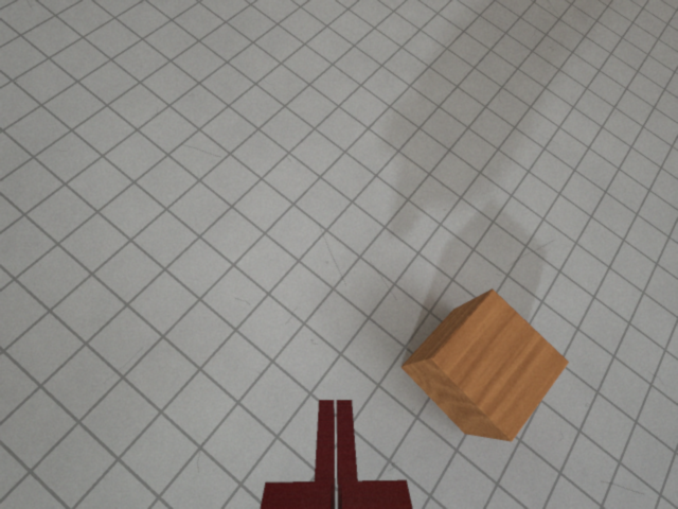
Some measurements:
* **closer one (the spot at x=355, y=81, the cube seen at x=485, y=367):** The cube seen at x=485, y=367
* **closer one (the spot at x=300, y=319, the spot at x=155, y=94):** The spot at x=300, y=319
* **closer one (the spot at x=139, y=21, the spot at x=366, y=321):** The spot at x=366, y=321
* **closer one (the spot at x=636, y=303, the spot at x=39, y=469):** The spot at x=39, y=469
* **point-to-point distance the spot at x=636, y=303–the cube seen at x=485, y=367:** 5.6 inches
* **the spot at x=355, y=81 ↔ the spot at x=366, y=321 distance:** 6.5 inches
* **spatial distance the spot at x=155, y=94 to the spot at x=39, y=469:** 8.1 inches
